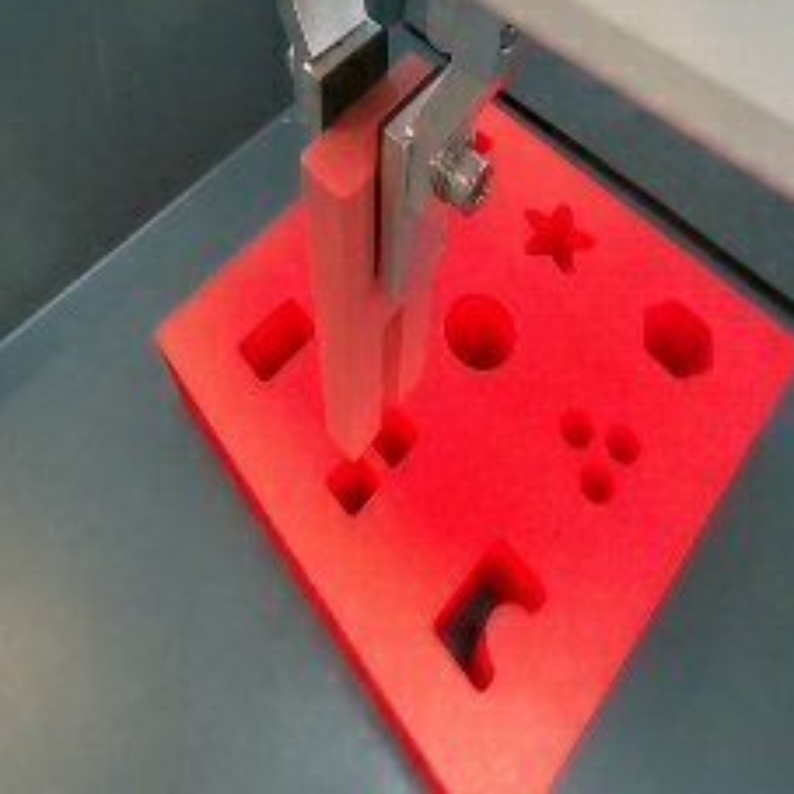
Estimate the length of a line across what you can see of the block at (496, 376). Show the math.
Real size ≈ 22.8 cm
Edges: (316, 605), (628, 210)
Apparent size = sqrt((628 - 316)^2 + (605 - 210)^2) = 503 px
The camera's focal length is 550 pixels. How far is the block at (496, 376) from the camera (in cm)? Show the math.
Distance = focal length * real size / apparent size = 550 * 22.8 / 503 = 24.9 cm
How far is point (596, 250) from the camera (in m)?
0.289
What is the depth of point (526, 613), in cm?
21.4
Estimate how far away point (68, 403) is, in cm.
32.4
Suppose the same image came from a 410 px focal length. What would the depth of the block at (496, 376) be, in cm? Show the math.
Distance = focal length * real size / apparent size = 410 * 22.8 / 503 = 18.6 cm
